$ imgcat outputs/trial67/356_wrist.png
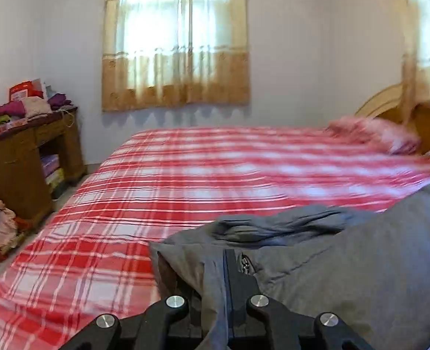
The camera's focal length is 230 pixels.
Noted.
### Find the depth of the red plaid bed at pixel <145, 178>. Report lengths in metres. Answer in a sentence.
Its depth is about 0.72 m.

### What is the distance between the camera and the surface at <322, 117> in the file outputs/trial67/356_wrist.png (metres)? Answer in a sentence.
The camera is 2.45 m from the surface at <322, 117> in the file outputs/trial67/356_wrist.png.

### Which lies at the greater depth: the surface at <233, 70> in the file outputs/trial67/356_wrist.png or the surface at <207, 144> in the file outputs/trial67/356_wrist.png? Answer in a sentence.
The surface at <233, 70> in the file outputs/trial67/356_wrist.png is more distant.

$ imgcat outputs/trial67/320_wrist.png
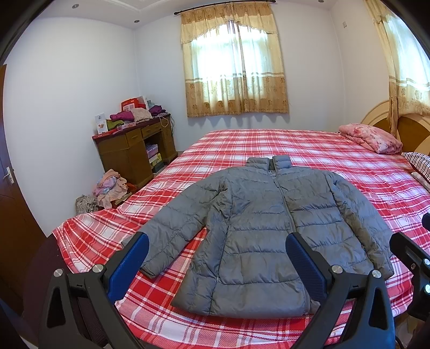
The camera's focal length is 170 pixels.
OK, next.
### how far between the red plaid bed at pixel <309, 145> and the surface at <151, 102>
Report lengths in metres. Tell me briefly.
Somewhere around 2.48 m.

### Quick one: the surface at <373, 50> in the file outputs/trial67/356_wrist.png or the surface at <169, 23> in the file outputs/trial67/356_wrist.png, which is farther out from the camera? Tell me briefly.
the surface at <169, 23> in the file outputs/trial67/356_wrist.png

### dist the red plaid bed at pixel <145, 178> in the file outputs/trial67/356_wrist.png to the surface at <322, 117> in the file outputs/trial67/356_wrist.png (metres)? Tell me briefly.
Around 2.41 m, point to point.

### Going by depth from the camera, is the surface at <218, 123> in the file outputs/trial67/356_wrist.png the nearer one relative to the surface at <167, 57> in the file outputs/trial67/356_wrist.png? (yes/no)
No

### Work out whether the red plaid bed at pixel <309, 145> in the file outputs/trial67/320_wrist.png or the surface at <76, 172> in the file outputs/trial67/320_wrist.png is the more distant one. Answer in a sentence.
The surface at <76, 172> in the file outputs/trial67/320_wrist.png is further.

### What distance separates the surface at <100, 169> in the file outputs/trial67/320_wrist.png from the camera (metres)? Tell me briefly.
About 1.82 m from the camera.

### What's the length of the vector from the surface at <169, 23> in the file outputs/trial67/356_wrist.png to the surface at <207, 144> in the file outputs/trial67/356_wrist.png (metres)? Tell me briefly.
Somewhere around 1.66 m.

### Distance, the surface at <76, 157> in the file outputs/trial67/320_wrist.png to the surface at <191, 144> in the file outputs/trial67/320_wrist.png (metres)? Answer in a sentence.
I get 1.86 m.

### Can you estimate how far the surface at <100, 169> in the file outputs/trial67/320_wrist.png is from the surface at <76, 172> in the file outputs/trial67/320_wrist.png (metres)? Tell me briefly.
Estimated: 0.40 m.

